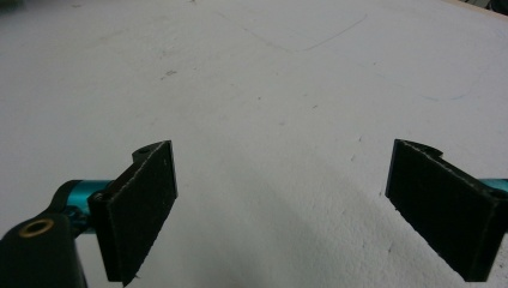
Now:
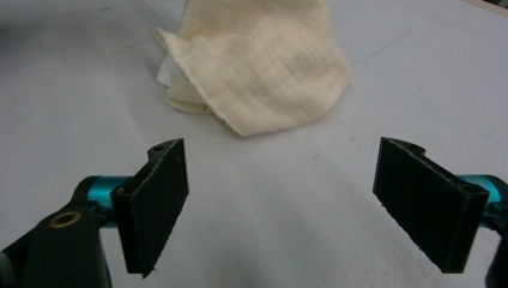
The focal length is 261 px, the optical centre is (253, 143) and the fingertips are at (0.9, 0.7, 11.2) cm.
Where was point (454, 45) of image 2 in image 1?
[410, 28]
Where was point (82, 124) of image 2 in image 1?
[61, 118]
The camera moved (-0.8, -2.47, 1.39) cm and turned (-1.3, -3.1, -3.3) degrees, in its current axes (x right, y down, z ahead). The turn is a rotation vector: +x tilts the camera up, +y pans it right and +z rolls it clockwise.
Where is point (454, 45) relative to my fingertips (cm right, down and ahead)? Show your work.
Match in image 1: (410, 28)
Lens distortion: small
Without the rotation = (410, 28) rotated by (1.3, 3.1, 3.3) degrees = (439, 27)
Disparity in y = 27 - 45 = -18 px
Pixels from centre = 27 - 143 = -116 px
Depth = (focal length · move down - pixels from centre · move ahead) / disparity = (261 · (-2.47) - (-116) · 1.39) / (-18) = (-644.67 - (-161.24)) / (-18) = -483.43 / (-18) = 26.9 cm
Right of the camera ≈ 20.9 cm
Down from the camera ≈ -10.3 cm
From the fingertips = (right, down, depth) - fingertips = (20.9, -10.3, 26.9) - (0.9, 0.7, 11.2) = (20.0, -11.0, 15.7) cm
Would the fingertips close on that exact spot? no
